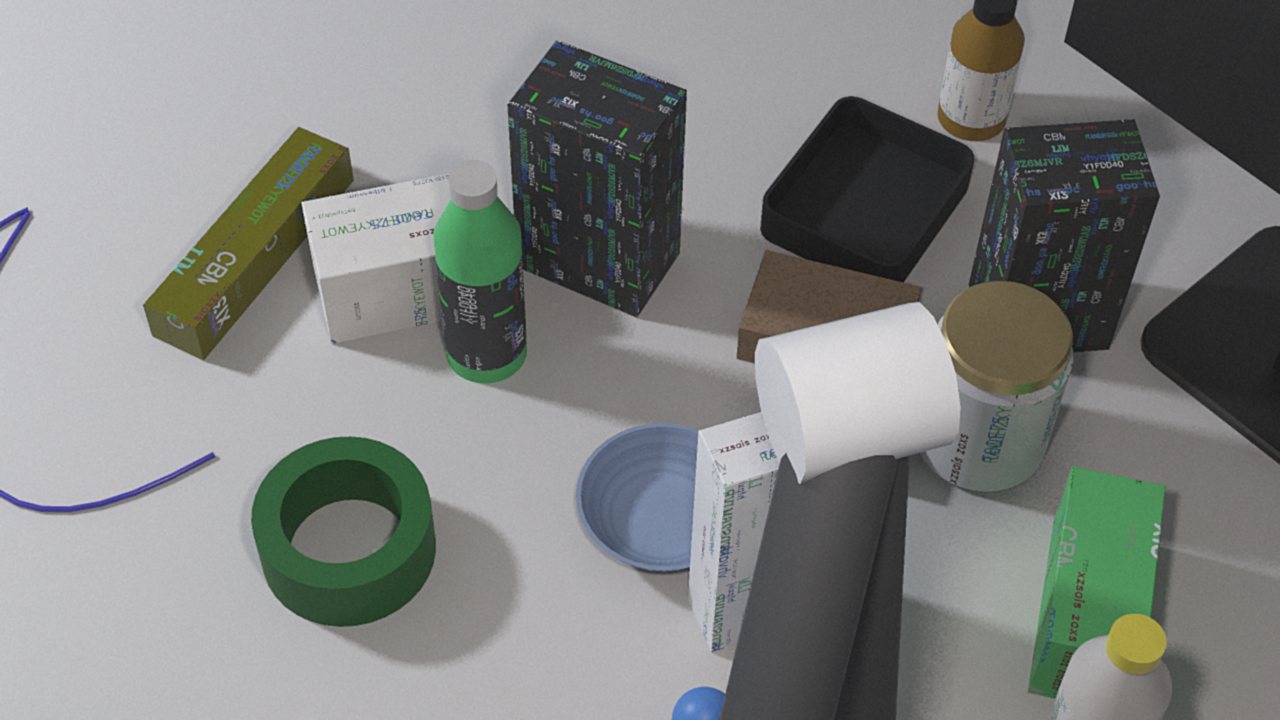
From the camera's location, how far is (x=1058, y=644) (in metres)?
1.204

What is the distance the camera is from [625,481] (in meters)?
1.338

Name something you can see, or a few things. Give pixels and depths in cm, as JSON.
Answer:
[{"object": "bottle", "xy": [981, 71], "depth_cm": 146.9}]

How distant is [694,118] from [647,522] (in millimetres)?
361

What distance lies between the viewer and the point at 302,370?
1.397 metres

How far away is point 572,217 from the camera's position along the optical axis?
1.374 metres

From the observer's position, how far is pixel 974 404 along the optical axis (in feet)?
4.158

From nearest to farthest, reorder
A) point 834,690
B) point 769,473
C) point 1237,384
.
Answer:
point 834,690 < point 769,473 < point 1237,384

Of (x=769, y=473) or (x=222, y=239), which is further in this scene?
(x=222, y=239)

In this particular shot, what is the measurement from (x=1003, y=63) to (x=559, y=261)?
350 mm

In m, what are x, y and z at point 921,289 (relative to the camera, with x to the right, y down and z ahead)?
(0.199, -0.050, 1.445)

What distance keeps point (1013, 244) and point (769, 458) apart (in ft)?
0.924

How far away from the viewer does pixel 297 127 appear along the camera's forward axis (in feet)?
4.853

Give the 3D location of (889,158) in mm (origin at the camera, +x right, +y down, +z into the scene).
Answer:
(185, -149, 1513)

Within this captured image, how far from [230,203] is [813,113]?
1.438ft

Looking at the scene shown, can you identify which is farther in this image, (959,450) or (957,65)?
(957,65)

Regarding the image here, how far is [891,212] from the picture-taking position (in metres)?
1.482

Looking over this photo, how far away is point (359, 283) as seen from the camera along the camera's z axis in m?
1.366
